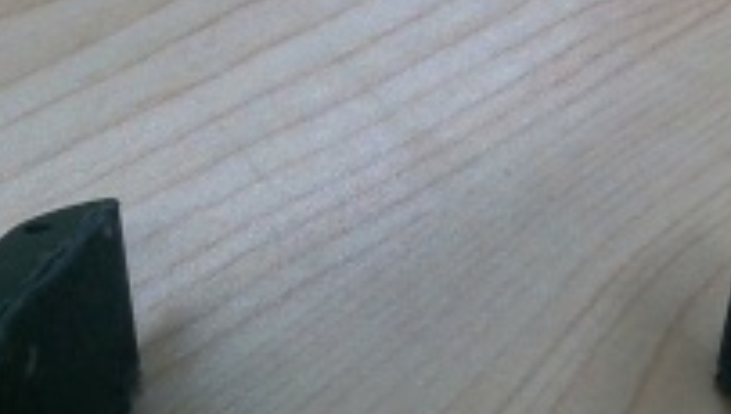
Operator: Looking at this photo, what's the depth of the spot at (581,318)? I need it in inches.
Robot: 4.6 in
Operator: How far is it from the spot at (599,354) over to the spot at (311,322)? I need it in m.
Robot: 0.043 m
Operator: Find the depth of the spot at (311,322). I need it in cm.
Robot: 11.6 cm
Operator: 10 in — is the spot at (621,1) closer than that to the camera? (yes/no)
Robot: yes
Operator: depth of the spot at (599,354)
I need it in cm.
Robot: 11.4 cm
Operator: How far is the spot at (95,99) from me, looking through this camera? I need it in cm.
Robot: 13.3 cm
